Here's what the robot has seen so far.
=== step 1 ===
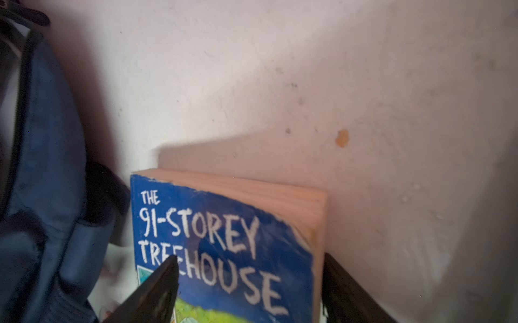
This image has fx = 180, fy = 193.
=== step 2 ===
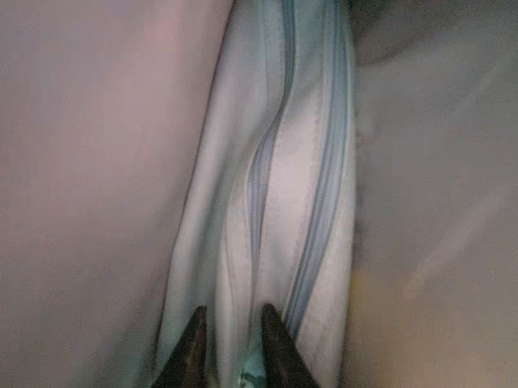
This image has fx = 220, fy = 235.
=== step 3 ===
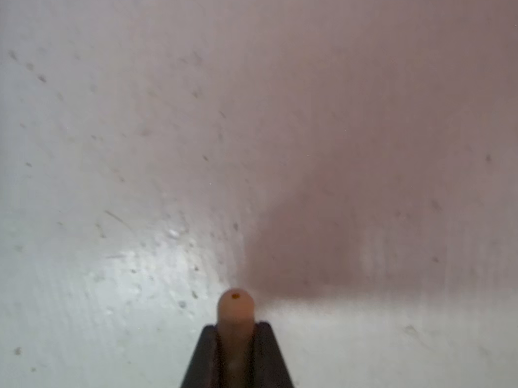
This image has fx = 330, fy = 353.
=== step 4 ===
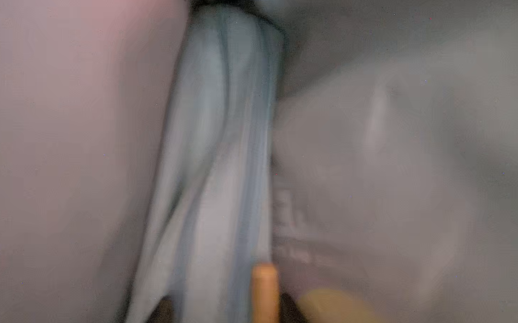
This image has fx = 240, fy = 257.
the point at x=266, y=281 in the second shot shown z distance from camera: 0.091 m
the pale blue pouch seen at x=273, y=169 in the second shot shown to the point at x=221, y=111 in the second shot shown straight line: 0.040 m
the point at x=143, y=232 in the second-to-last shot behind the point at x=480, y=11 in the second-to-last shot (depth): 0.027 m
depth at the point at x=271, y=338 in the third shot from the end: 0.077 m
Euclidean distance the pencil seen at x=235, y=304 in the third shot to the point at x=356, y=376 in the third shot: 0.060 m
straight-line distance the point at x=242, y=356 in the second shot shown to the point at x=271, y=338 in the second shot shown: 0.020 m
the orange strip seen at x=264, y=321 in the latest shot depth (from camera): 0.081 m
